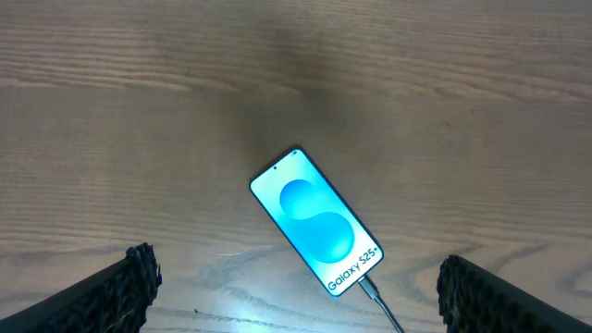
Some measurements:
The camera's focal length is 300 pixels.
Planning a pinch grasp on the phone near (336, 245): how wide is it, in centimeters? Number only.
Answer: 7
